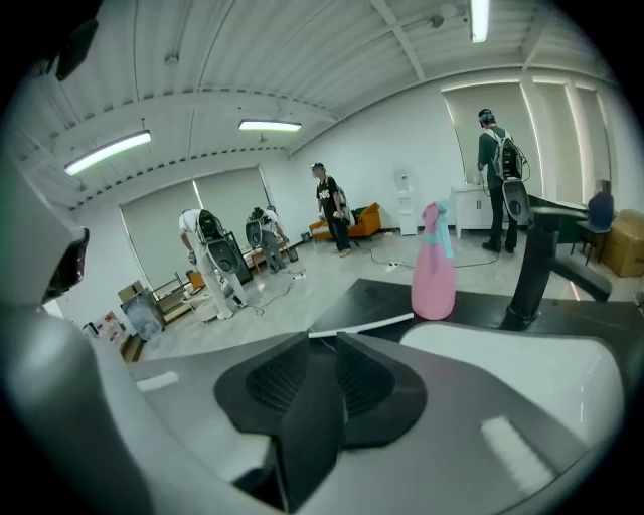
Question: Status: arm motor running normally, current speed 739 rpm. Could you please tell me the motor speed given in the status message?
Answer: The motor speed is 739 rpm.

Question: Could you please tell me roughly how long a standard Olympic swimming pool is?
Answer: A standard Olympic swimming pool is 50 metres long.

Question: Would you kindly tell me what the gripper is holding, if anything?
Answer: The gripper does not appear to be holding anything.

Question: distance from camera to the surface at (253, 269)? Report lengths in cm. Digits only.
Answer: 350

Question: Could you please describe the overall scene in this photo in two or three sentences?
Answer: This is a fisheye view of a bright room with white walls, a ribbed white ceiling and strip lights, where several people are standing or bending, some wearing large packs on their backs. In the foreground, a dark gripper is in front of a table with a few items on it. Furniture and other objects are placed around the edges of the room.

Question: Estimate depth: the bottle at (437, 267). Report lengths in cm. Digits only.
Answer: 20

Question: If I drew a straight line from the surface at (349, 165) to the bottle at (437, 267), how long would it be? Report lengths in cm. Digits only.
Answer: 358

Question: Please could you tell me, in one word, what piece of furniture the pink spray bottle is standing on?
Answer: Table

